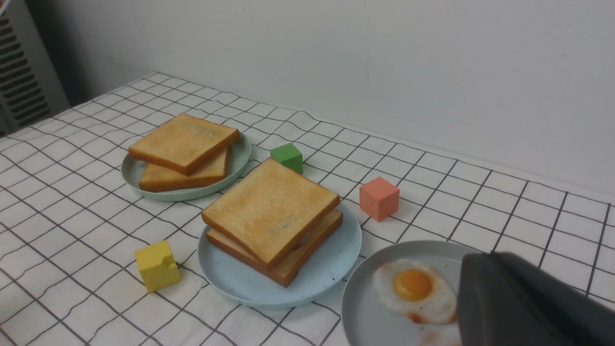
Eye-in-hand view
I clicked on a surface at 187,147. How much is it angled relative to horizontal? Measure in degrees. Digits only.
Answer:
1
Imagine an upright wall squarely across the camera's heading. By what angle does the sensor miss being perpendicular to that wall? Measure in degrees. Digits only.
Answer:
55
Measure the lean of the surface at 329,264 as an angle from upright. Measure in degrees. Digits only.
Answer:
87
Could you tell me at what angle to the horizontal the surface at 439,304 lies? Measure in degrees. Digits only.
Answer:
3
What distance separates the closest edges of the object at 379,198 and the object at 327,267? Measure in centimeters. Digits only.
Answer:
2
